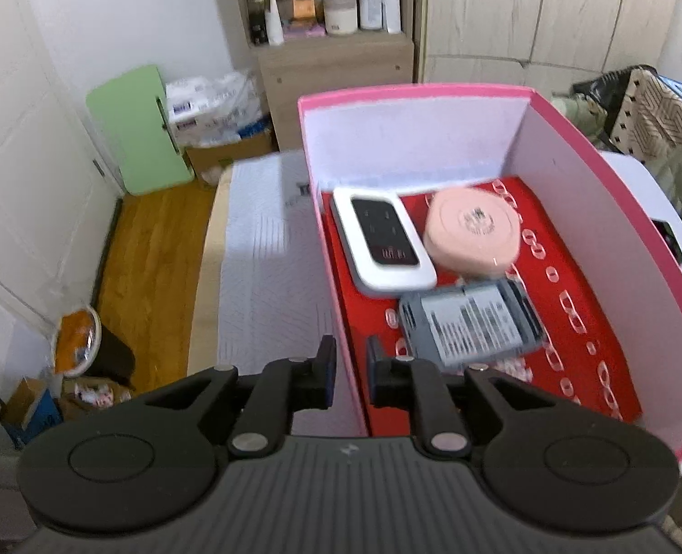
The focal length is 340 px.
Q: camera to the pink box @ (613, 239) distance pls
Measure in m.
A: It's roughly 0.188 metres from the lens.
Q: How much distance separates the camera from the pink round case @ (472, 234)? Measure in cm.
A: The camera is 24.0 centimetres from the pink round case @ (472, 234).
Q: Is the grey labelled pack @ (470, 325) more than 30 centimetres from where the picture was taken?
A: No.
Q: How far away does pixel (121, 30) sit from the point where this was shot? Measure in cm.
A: Estimated at 81.8 centimetres.
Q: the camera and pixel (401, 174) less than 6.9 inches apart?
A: No.
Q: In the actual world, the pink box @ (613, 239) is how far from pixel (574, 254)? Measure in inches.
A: I'd say 2.0 inches.
